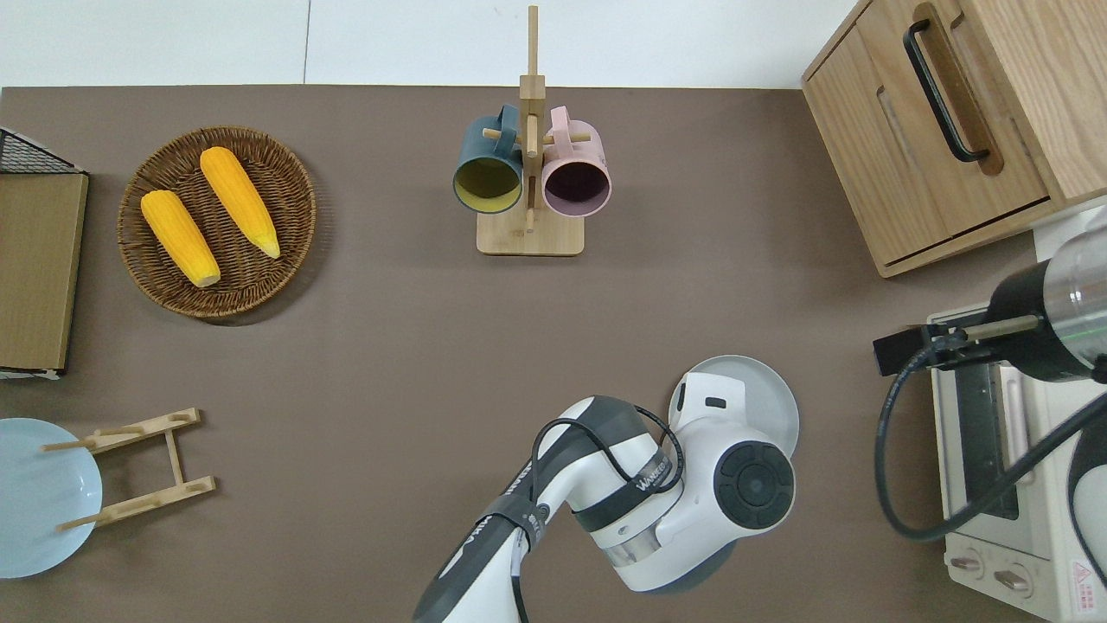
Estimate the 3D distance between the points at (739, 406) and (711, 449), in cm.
14.8
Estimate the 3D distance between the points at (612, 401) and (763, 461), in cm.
13.4
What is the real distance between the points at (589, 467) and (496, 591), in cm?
12.5
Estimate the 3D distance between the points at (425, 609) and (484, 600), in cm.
4.3
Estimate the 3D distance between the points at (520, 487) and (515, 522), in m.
0.031
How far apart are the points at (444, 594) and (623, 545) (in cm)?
16.3
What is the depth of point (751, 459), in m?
0.477
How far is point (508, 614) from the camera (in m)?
0.413
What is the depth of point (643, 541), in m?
0.498
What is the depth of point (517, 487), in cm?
48.0
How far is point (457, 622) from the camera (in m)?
0.401
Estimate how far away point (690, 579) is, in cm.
50.3
